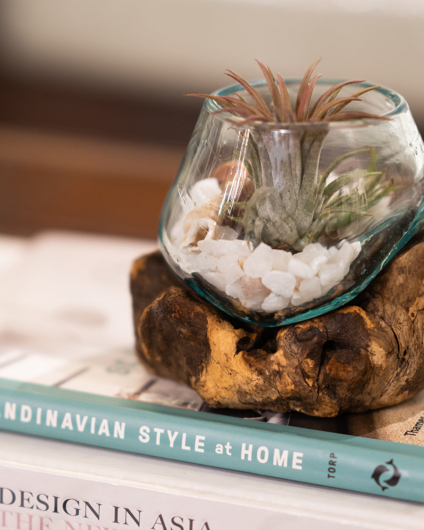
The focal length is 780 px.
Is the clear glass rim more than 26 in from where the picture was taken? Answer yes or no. no
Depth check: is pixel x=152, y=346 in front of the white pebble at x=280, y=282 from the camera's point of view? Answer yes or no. no
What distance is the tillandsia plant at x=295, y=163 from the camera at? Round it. 13 in
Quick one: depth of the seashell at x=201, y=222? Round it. 13 in
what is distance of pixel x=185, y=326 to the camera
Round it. 14 in
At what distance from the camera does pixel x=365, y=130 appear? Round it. 13 in
